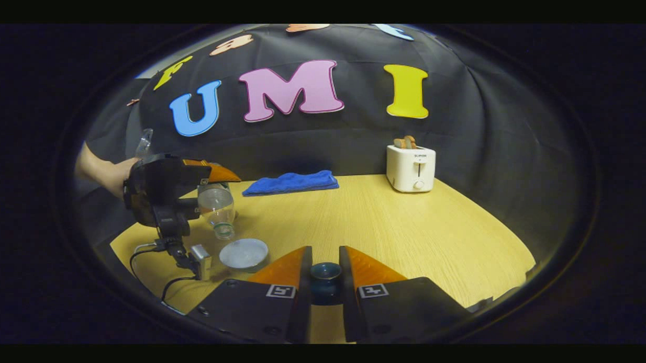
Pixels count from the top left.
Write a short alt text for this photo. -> Fisheye view of grippers at a wooden table
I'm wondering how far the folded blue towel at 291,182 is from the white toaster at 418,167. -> 46.4 cm
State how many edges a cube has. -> A cube has twelve edges.
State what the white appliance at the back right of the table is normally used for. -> It is normally used for toasting slices of bread.
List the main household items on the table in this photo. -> Toaster, blue cloth, clear glass, white dish, dark cup
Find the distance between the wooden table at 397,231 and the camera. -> 32.1 cm
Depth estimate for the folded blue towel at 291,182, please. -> 65.5 cm
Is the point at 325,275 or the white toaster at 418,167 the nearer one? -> The point at 325,275
